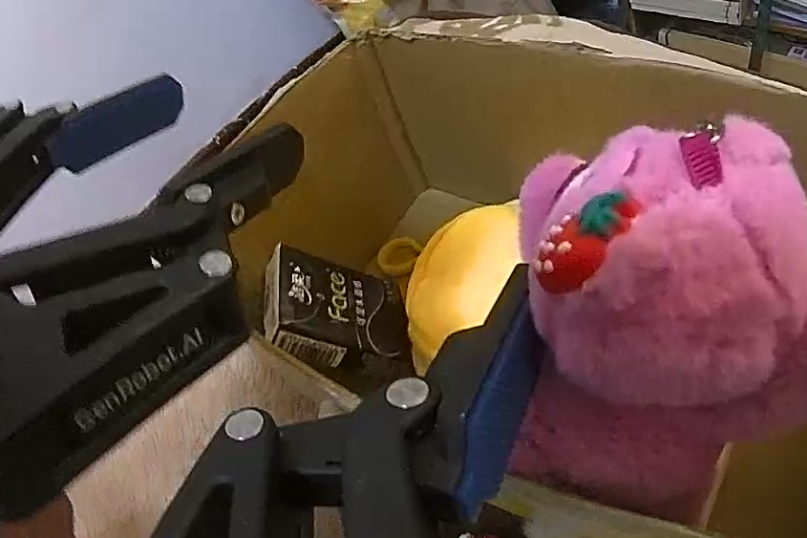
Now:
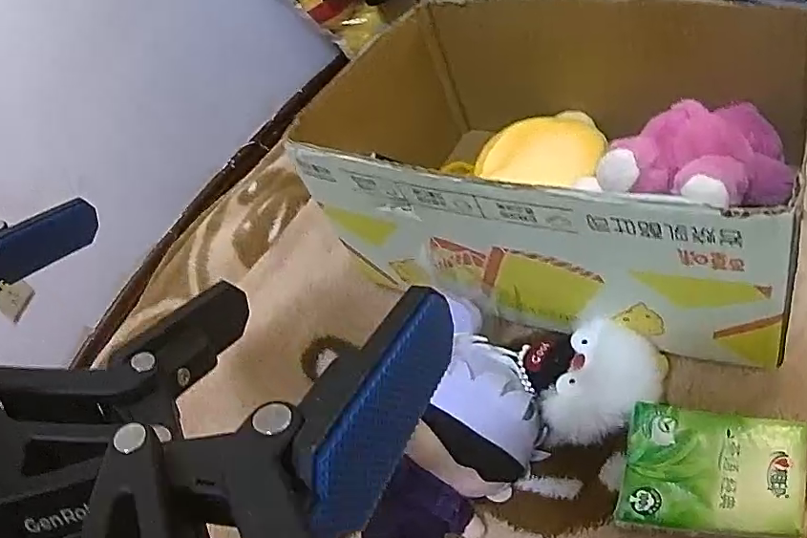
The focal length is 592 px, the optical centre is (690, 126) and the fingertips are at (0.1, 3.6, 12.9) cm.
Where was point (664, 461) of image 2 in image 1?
out of view
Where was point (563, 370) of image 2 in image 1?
out of view
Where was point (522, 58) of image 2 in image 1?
[493, 115]
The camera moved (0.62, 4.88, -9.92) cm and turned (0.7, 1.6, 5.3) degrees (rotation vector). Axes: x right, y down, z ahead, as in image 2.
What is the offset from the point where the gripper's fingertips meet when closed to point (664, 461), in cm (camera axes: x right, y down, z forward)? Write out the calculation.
In image 1: out of view, so can't triangulate
Depth by eye: about 20.4 cm
Right of the camera: about -1.0 cm
Down from the camera: about 13.0 cm
From the fingertips = (right, down, depth) - fingertips = (-1.0, 13.0, 20.4) - (0.1, 3.6, 12.9) = (-1.1, 9.4, 7.5) cm
Would the fingertips close on that exact spot? no
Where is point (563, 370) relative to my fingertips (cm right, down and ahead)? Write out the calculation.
In image 1: out of view, so can't triangulate
Depth by eye: about 23.7 cm
Right of the camera: about -5.5 cm
Down from the camera: about 10.6 cm
From the fingertips = (right, down, depth) - fingertips = (-5.5, 10.6, 23.7) - (0.1, 3.6, 12.9) = (-5.6, 7.0, 10.8) cm
Would the fingertips close on that exact spot? no
